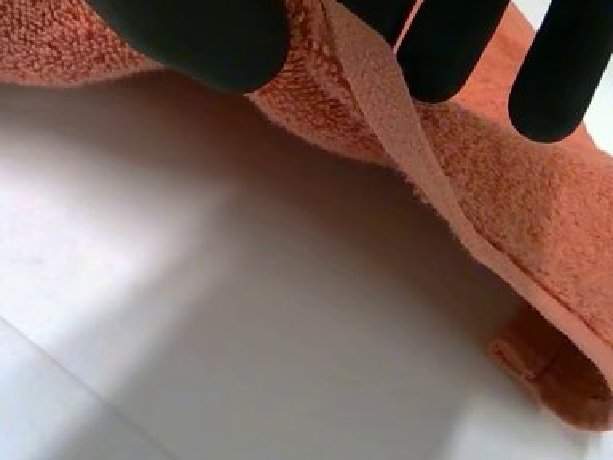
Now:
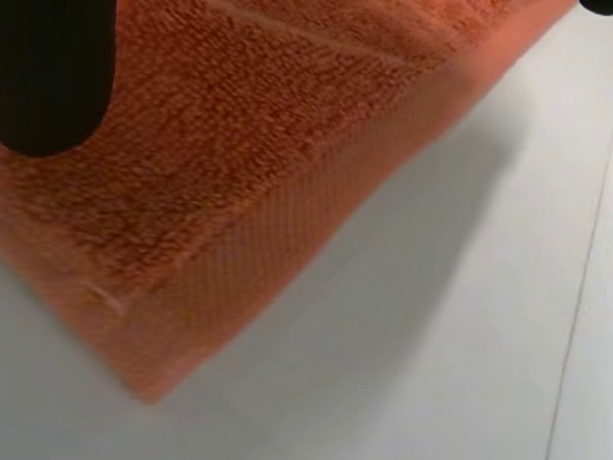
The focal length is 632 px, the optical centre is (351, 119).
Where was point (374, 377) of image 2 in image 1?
out of view
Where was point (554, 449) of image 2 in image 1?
out of view
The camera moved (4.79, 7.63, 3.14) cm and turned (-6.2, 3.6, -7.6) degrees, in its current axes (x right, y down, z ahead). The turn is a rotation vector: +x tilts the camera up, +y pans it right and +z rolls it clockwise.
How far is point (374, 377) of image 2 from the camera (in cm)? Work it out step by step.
Same point in image 1: out of view, so can't triangulate
Depth ~ 12.0 cm
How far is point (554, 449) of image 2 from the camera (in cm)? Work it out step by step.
Same point in image 1: out of view, so can't triangulate
Depth ~ 13.1 cm
